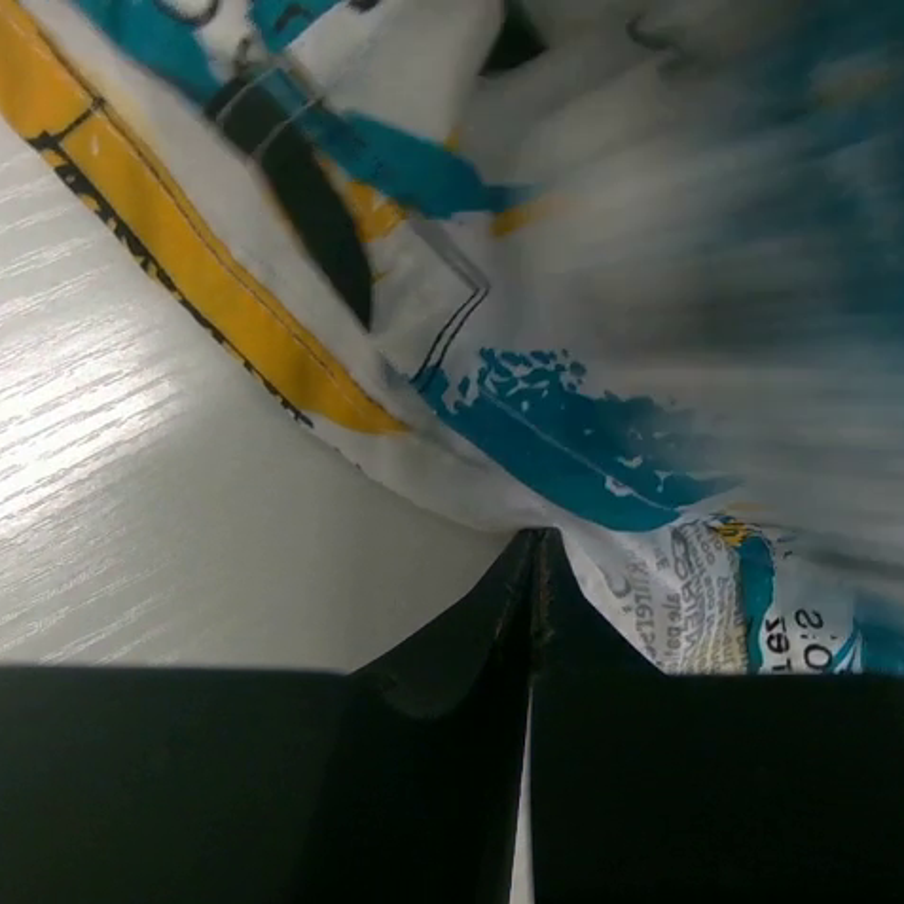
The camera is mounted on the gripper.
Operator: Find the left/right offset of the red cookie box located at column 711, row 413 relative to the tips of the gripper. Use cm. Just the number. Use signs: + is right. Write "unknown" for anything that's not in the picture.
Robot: unknown
Operator: Where in the image can you see the fabric? Write "unknown" for anything that's not in the picture.
Robot: column 584, row 417
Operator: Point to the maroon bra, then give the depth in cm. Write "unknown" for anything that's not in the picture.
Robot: unknown
